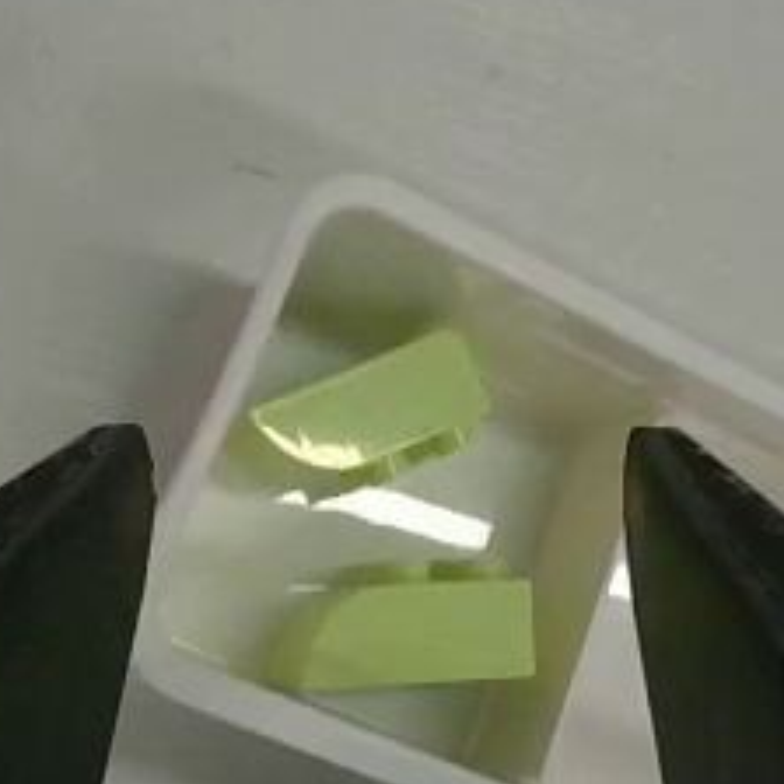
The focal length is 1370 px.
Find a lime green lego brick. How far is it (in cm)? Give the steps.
Pixel: (407, 407)
Opposite edges: (284, 458), (478, 378)
Span in the image = sqrt((478 - 284)^2 + (458 - 378)^2) = 210 px
Physical span ≈ 4.3 cm
Depth = focal length * physical span / span in the image = 1370 * 4.3 / 210 = 28.1 cm
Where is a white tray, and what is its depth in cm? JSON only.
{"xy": [547, 757], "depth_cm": 26.5}
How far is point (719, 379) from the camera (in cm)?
27.2
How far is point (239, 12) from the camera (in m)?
0.317
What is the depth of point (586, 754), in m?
0.307
